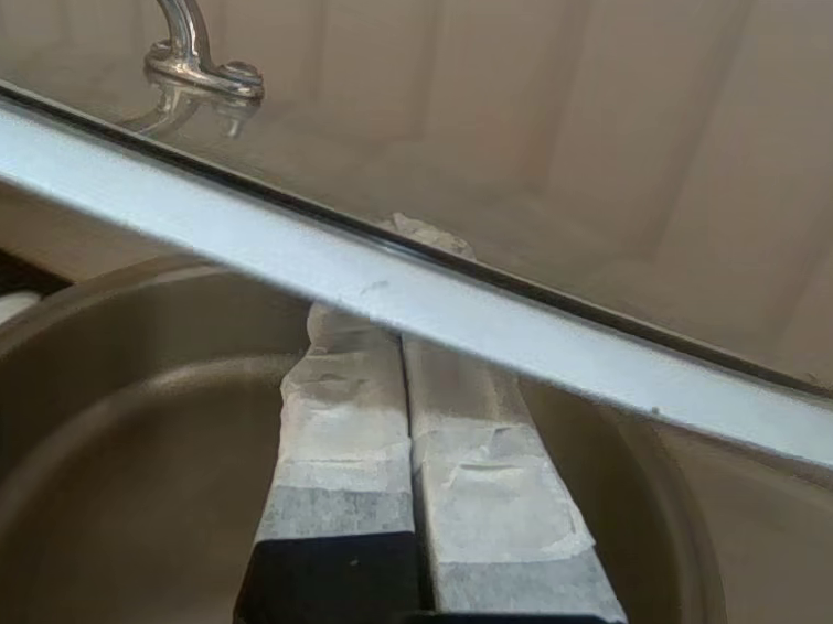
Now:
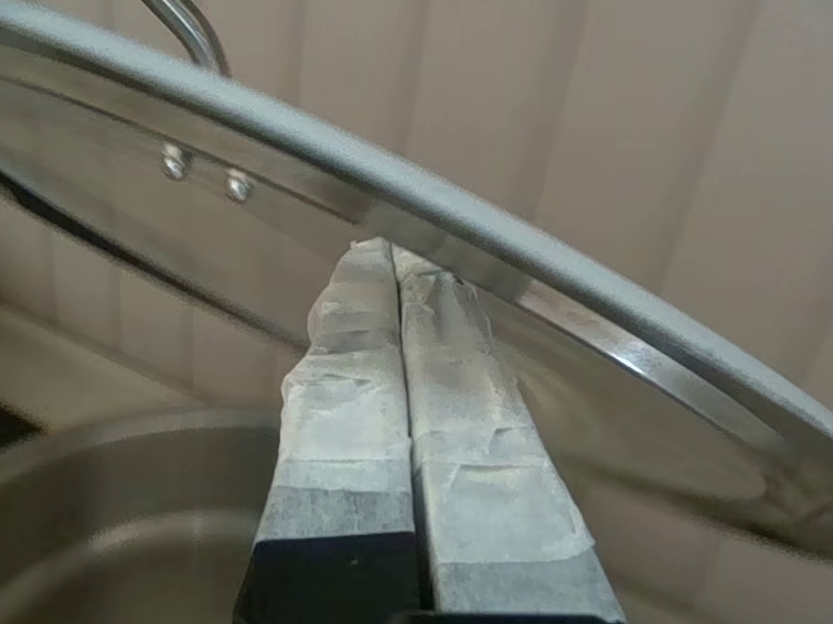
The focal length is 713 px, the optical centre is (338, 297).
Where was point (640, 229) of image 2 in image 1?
[697, 54]
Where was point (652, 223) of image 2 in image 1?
[711, 46]
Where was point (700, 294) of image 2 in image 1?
[756, 122]
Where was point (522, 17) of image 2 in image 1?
out of view
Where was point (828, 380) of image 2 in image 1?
out of view
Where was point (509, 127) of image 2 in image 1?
out of view
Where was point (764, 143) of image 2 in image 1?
out of view
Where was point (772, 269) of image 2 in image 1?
out of view
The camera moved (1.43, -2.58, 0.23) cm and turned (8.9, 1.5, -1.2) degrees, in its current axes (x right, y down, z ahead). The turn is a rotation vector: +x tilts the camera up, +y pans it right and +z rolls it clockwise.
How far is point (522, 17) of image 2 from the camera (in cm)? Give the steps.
Match in image 1: out of view, so can't triangulate
Estimated depth ≈ 34.9 cm
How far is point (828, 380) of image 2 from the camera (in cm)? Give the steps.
Match in image 1: out of view, so can't triangulate
Estimated depth ≈ 33.9 cm
